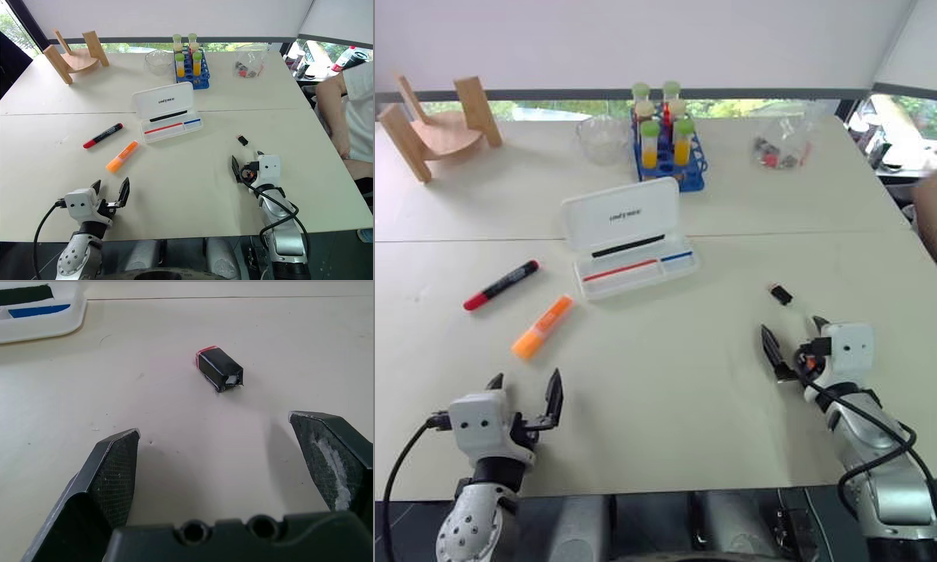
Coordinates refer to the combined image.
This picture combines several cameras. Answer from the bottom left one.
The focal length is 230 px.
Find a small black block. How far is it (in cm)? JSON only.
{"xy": [219, 367], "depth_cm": 12.3}
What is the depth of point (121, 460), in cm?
8.0
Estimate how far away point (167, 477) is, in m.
0.10
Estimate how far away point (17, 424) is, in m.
0.12
